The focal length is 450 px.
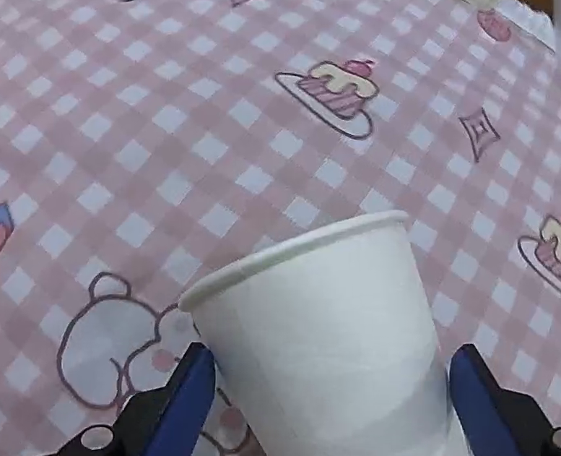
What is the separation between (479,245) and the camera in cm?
18.9

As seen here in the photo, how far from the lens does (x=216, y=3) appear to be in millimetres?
230

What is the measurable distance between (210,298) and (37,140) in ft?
0.426

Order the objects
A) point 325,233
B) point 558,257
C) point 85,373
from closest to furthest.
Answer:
point 325,233
point 85,373
point 558,257

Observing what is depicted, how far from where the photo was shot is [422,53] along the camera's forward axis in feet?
0.778

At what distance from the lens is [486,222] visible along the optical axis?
0.195 meters

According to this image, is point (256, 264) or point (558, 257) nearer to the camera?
point (256, 264)

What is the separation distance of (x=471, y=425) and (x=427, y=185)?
5.07 inches

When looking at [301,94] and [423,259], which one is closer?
[423,259]

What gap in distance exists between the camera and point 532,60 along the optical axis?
258mm

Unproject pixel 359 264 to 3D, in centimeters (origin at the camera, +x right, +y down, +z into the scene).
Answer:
(1.9, 0.9, 10.5)

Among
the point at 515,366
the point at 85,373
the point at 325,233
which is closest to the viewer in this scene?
the point at 325,233

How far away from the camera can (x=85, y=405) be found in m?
0.140

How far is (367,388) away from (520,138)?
0.189 metres

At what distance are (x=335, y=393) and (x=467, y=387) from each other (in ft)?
0.107

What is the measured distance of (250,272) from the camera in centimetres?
10.4

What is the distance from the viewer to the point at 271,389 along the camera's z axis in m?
0.106

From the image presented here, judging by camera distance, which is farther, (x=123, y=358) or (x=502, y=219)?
(x=502, y=219)

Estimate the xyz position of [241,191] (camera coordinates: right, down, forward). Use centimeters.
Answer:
(-1.6, -1.5, 18.3)

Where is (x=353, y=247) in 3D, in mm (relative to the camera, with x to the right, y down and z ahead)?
(17, 5, 105)

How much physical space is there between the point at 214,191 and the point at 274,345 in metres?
0.092

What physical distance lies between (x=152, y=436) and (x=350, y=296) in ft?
0.178

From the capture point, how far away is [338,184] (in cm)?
19.1
